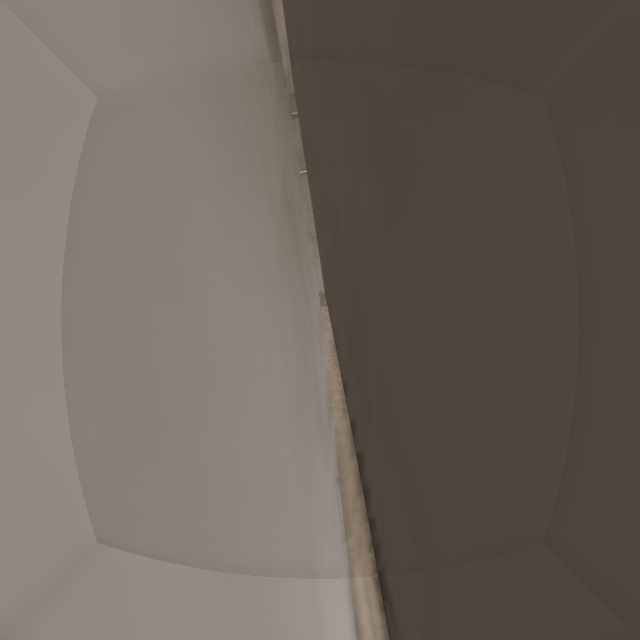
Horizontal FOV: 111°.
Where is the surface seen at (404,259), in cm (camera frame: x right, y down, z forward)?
(6.5, -4.7, 24.6)

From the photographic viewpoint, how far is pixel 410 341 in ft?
0.88

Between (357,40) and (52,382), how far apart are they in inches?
13.01

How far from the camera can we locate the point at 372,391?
59.9cm

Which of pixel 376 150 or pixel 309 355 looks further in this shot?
pixel 309 355

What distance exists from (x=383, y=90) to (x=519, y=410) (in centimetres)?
22.4

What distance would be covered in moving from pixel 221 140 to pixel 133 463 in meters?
0.21

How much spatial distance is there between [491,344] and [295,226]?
3.303 ft

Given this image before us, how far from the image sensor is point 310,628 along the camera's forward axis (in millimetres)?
205

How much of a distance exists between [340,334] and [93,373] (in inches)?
66.30

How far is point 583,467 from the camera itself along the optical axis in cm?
6.6

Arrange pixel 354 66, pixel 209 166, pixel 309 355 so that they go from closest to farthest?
pixel 209 166
pixel 354 66
pixel 309 355

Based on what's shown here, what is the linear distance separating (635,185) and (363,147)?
316 millimetres

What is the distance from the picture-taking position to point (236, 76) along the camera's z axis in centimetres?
26.7

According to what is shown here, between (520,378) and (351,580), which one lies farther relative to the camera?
(351,580)

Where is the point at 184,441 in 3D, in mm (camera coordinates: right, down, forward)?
(-45, 41, 99)

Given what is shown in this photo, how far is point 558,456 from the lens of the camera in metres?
0.08

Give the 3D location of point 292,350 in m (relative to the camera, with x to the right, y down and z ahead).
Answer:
(-0.039, 0.043, 0.465)

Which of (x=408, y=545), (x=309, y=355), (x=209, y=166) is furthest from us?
(x=309, y=355)

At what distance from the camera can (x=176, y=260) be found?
0.380ft

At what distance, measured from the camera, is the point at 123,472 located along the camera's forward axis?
63 mm

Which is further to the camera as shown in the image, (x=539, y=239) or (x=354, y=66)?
(x=354, y=66)

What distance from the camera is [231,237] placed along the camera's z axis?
0.20 meters
